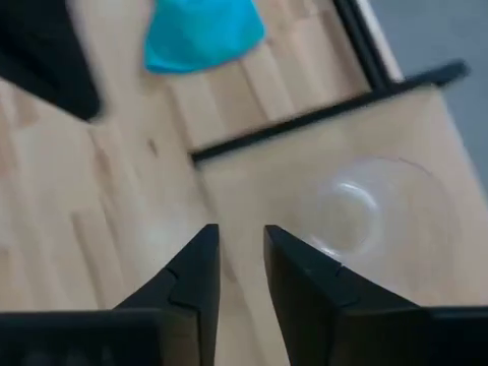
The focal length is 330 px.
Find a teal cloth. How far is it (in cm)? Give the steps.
Position in the image: (204, 32)
Edges: (146, 36), (263, 36)
Span in pixels = 263 − 146 = 117 px
Actual span ≈ 14.7 cm
Distance = focal length × actual span ÷ span in pixels = 330 × 14.7 ÷ 117 = 41.5 cm
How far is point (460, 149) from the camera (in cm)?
25.2
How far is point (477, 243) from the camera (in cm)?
24.4
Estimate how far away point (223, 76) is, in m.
0.421
